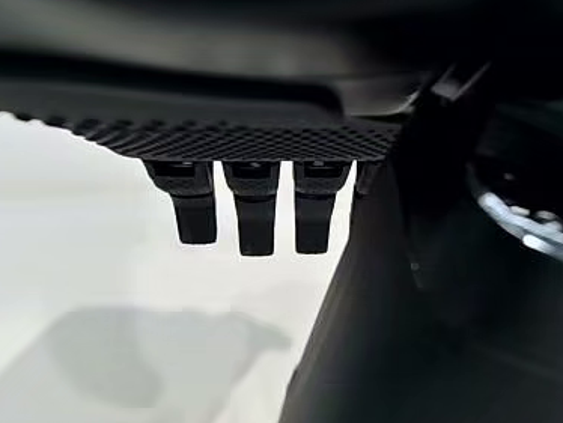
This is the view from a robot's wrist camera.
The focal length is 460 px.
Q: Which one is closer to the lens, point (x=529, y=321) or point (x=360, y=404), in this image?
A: point (x=529, y=321)
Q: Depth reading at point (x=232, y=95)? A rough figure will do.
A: about 0.06 metres
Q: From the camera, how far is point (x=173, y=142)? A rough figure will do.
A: about 0.08 metres
